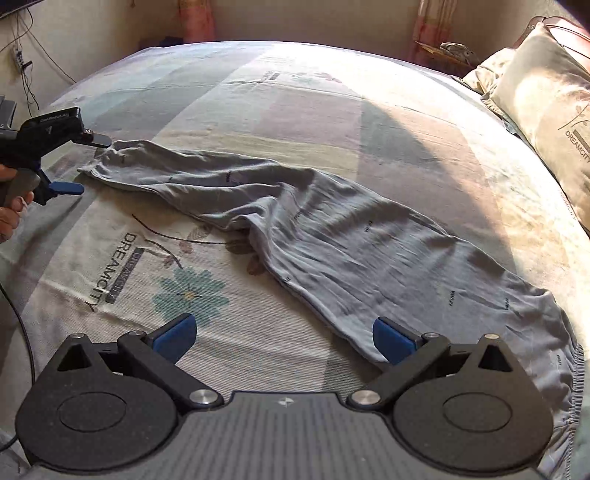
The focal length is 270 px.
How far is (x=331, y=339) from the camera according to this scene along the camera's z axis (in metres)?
0.226

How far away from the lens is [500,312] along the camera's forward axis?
0.762 feet

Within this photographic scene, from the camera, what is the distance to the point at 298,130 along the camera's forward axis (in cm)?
42.4

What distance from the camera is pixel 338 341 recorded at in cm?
22.4

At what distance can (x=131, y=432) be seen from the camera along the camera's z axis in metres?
0.041

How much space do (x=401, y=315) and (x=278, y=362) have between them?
120 millimetres

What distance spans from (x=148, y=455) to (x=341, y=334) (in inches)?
8.02

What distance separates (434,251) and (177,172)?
34.3 centimetres

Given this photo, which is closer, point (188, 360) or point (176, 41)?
point (188, 360)

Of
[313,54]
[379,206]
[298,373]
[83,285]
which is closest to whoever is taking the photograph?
[298,373]

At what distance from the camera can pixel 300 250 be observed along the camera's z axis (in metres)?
0.281

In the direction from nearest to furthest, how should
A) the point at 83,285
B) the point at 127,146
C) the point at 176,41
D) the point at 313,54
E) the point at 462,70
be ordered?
the point at 83,285 < the point at 127,146 < the point at 313,54 < the point at 462,70 < the point at 176,41

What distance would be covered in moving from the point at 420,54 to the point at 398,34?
0.790 feet

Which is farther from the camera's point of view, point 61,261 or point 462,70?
point 462,70

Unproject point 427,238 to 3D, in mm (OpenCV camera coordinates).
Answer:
(165, -17, 288)

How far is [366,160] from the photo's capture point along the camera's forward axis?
37.8cm

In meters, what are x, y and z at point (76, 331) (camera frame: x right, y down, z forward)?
(-0.212, 0.078, 0.212)

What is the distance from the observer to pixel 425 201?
1.077 feet

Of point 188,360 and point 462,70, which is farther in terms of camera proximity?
point 462,70

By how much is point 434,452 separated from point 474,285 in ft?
0.928

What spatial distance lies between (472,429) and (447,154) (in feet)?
1.629

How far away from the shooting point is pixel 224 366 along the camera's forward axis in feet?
0.691

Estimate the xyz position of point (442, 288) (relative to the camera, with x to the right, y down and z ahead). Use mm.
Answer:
(163, 36, 251)
